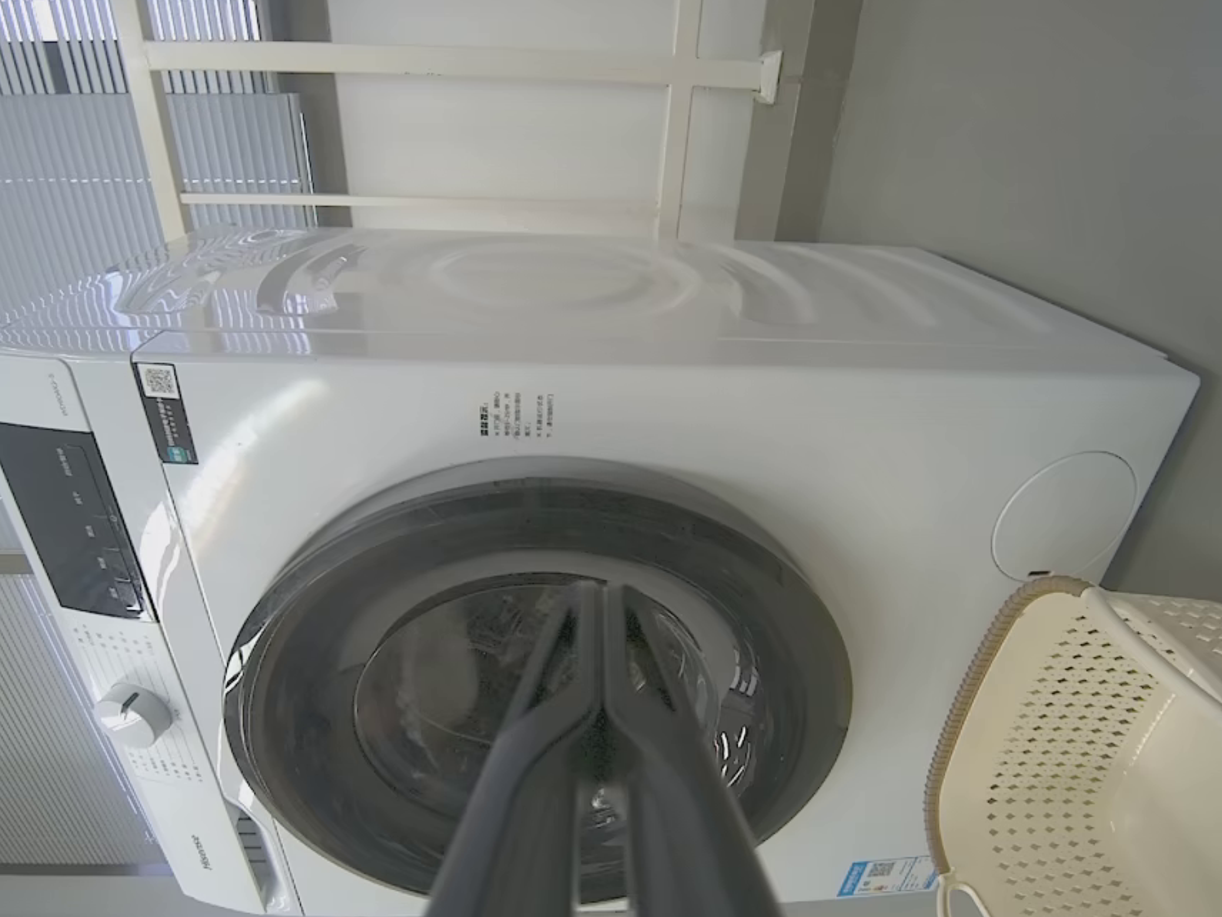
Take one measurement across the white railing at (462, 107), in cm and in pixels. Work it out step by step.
Physical span ≈ 75.5 cm
Edge pixels: (133, 107), (690, 107)
Apparent span = 690 - 133 = 557 px
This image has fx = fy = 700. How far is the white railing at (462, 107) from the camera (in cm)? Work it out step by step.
Depth = focal length * physical span / apparent span = 700 * 75.5 / 557 = 94.9 cm
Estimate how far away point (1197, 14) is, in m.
0.429
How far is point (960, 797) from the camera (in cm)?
52.6
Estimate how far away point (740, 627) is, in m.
0.456
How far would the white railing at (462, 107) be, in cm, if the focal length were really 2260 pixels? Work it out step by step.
Depth = focal length * physical span / apparent span = 2260 * 75.5 / 557 = 306.3 cm
